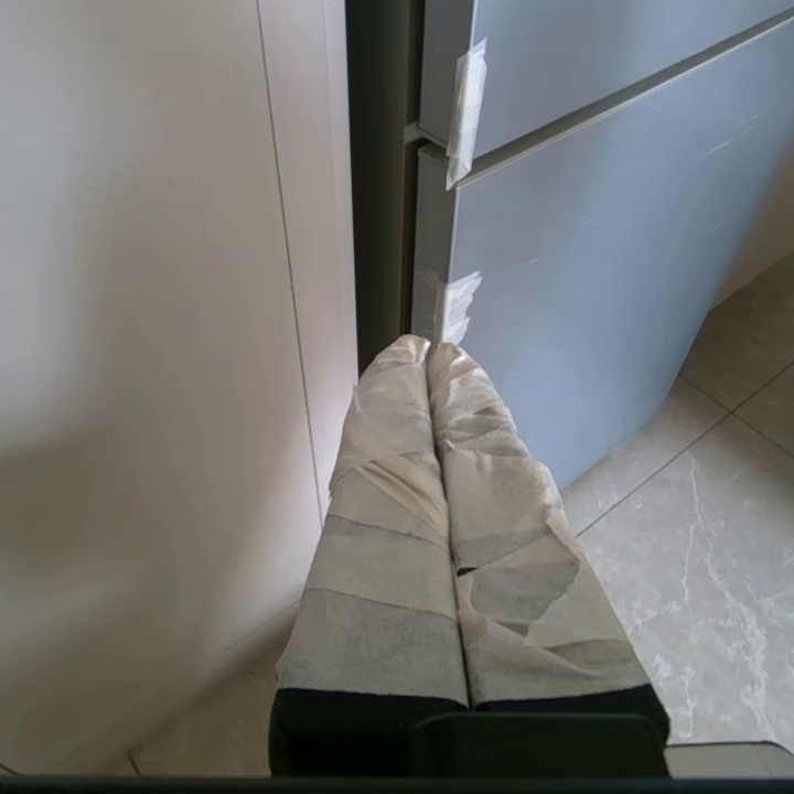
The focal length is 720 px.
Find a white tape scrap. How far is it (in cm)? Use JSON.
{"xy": [472, 67], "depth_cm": 47.8}
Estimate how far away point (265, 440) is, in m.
0.73
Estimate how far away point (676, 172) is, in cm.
74.6
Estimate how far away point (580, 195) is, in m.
0.65
